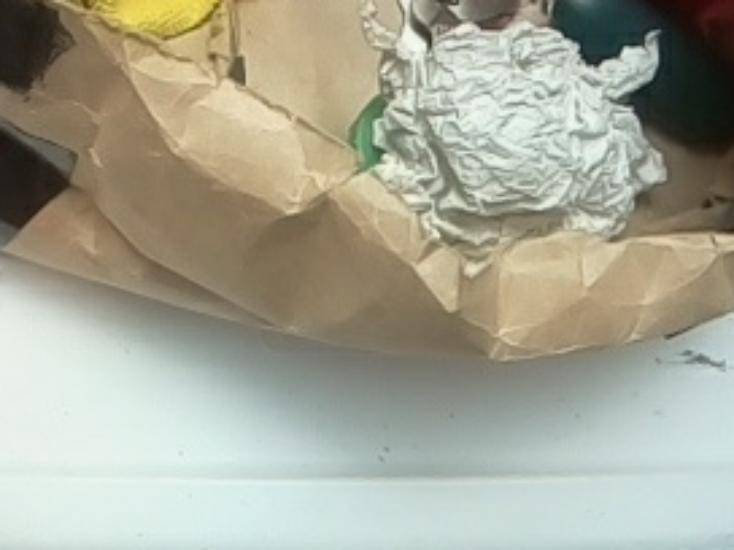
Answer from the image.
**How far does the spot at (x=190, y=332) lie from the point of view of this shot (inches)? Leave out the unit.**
11.9

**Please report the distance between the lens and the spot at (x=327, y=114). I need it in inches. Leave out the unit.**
11.8

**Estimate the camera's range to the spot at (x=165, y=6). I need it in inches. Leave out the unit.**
11.5

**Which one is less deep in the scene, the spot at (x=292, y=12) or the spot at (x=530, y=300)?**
spot at (x=530, y=300)

